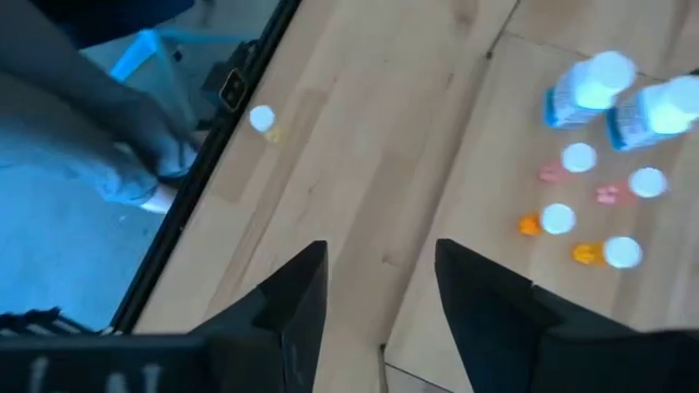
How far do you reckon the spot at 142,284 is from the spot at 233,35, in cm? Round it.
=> 109 centimetres
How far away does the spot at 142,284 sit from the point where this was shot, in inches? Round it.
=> 17 inches
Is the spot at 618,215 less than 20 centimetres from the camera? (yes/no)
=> no
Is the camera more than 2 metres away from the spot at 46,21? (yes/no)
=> no
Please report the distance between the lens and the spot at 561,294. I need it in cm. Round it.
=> 36 centimetres
